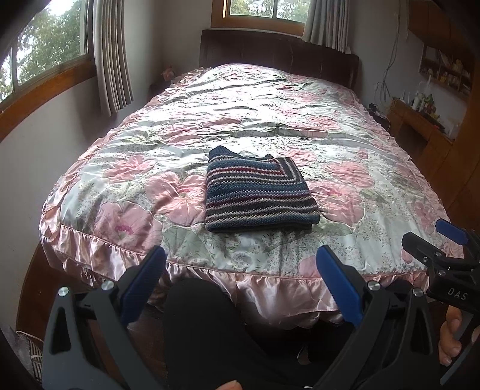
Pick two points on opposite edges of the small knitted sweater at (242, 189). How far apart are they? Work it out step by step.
Real size ≈ 25.0 cm
Edge pixels: (206, 189), (308, 189)
Size in the image = 308 - 206 = 102 px
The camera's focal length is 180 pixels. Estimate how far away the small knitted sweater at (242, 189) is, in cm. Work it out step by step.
Distance from the camera = focal length * real size / size in the image = 180 * 25.0 / 102 = 44.1 cm
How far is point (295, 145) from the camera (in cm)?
73.5
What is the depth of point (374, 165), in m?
0.65
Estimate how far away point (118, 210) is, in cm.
38.2
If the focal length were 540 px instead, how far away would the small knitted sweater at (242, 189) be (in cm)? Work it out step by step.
Distance from the camera = focal length * real size / size in the image = 540 * 25.0 / 102 = 132.4 cm
